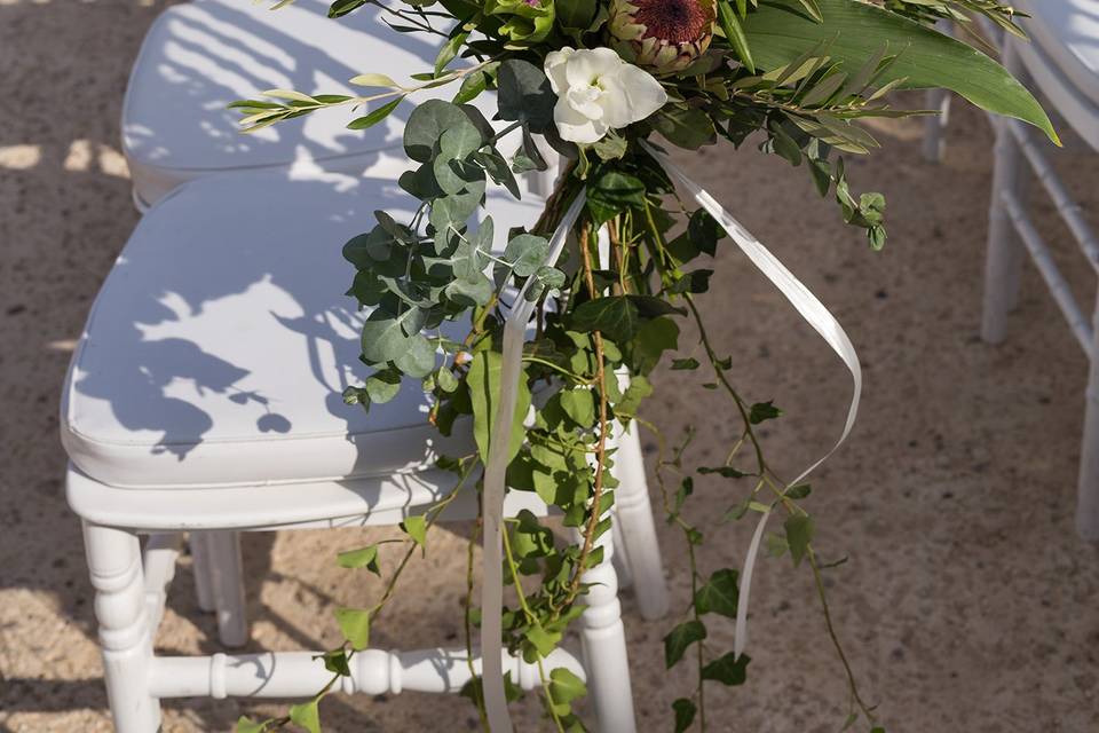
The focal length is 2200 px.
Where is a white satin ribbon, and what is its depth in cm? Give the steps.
Location: (811, 315)
Endpoints: (664, 155), (746, 645)
Apparent size = √((746 − 664)² + (645 − 155)²) = 497 px
True size ≈ 33.7 cm
Depth = focal length × true size / apparent size = 2200 × 33.7 / 497 = 149.2 cm
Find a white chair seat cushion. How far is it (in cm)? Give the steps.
Location: (244, 344)
Endpoints: (62, 436), (536, 203)
Apparent size = √((536 − 62)² + (436 − 203)²) = 528 px
True size ≈ 40.7 cm
Depth = focal length × true size / apparent size = 2200 × 40.7 / 528 = 169.6 cm
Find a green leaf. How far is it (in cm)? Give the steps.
Location: (489, 399)
Endpoints: (484, 351), (508, 462)
Apparent size = √((508 − 484)² + (462 − 351)²) = 114 px
True size ≈ 7.9 cm
Depth = focal length × true size / apparent size = 2200 × 7.9 / 114 = 152.5 cm
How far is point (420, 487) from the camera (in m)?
1.671
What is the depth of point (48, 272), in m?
2.872
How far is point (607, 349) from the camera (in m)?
1.558
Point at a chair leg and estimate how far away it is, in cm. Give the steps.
Location: (1002, 228)
Endpoints: (997, 343), (1011, 45)
Apparent size = √((1011 − 997)² + (343 − 45)²) = 298 px
True size ≈ 34.5 cm
Depth = focal length × true size / apparent size = 2200 × 34.5 / 298 = 254.7 cm
